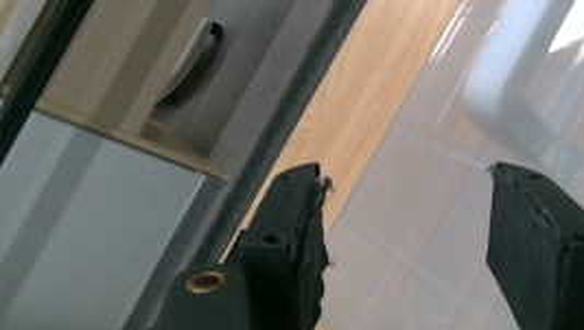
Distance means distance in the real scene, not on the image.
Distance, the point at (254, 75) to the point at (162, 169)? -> 47 centimeters
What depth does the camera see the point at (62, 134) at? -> 132 centimeters
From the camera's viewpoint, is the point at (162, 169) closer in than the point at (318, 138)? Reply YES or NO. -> NO
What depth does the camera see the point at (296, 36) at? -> 164 centimeters
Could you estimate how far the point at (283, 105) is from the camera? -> 156 centimeters
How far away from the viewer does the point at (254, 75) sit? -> 173 centimeters
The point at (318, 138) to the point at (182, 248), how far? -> 120 centimeters
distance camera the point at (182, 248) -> 162 centimeters
